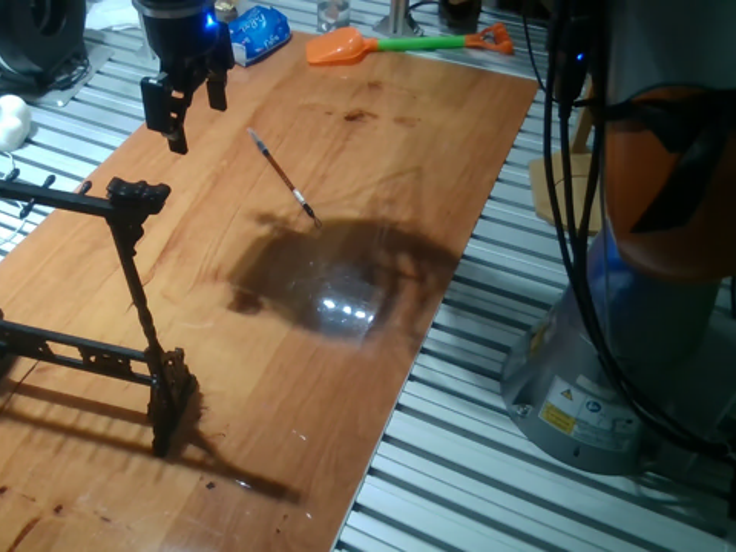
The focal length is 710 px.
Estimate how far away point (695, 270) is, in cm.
49.9
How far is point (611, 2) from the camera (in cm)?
48.7
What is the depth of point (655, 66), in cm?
47.0
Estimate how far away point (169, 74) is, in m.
0.738
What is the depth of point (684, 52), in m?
0.457
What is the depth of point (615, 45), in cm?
49.1
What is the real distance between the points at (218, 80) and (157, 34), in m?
0.128
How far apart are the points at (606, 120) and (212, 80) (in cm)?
47.1
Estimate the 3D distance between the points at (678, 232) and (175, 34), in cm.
49.0
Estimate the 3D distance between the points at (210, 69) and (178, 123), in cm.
7.4
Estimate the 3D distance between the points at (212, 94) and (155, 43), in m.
0.134
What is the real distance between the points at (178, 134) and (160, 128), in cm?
3.4
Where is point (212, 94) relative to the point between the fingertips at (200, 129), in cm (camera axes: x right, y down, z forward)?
1.3, -4.5, 1.2
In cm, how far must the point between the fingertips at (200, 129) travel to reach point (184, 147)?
4.9
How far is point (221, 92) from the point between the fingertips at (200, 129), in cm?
5.1
